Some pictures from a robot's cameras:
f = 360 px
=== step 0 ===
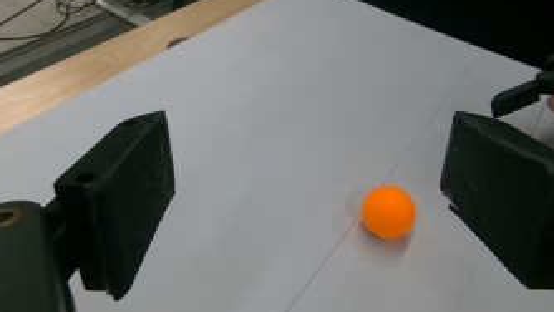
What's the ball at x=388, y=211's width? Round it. 0.04 m.
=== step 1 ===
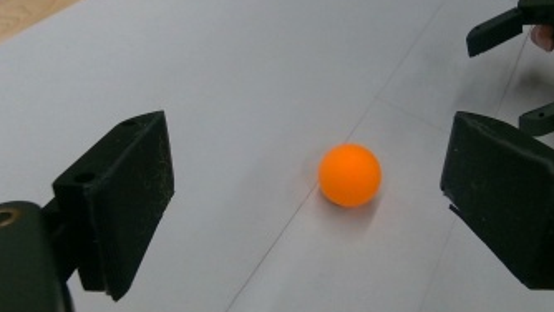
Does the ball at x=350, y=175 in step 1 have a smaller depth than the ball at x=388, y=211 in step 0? Yes.
